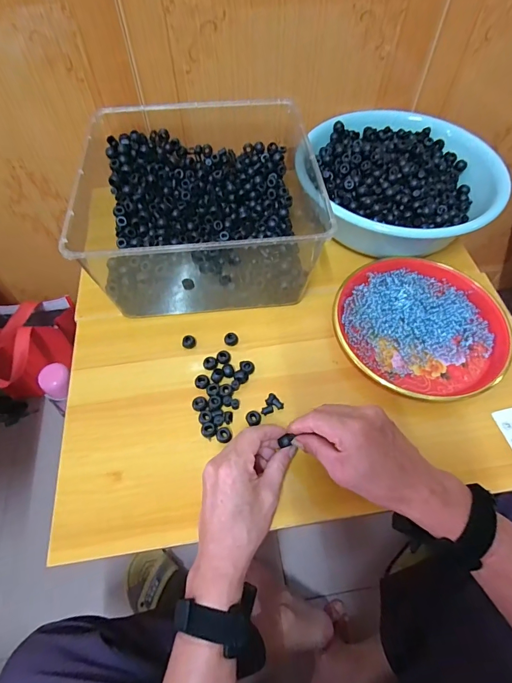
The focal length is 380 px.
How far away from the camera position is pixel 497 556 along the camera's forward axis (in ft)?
0.979

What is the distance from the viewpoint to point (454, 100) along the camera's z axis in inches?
24.05

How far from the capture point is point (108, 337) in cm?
50.4

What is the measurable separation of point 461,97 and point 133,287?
1.951 feet

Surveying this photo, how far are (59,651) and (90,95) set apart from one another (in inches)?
27.64

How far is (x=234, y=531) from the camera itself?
335mm

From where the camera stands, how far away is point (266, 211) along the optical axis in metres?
0.583

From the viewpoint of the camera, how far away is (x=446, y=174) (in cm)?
57.7

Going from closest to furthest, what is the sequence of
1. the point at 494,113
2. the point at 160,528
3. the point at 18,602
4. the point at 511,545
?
the point at 511,545 < the point at 160,528 < the point at 494,113 < the point at 18,602

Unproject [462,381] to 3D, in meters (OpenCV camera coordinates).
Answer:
(0.254, 0.049, 0.468)

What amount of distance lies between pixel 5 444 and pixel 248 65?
0.932 m

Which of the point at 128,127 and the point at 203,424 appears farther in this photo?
the point at 128,127

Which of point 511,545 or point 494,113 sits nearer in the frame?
point 511,545

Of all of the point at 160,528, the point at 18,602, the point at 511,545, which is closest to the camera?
the point at 511,545

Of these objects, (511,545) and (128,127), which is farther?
(128,127)

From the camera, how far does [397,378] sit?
0.469 metres

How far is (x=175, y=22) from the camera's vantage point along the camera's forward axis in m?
0.474

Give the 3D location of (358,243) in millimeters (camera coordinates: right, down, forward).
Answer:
(153, -146, 568)

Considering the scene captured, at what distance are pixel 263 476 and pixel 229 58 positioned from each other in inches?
21.30

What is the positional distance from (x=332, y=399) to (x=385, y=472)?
155 millimetres

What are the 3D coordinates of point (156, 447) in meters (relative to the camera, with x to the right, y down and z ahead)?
(-0.111, 0.119, 0.426)

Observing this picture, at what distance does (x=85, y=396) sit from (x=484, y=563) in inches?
17.06

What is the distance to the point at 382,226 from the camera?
50.1 cm
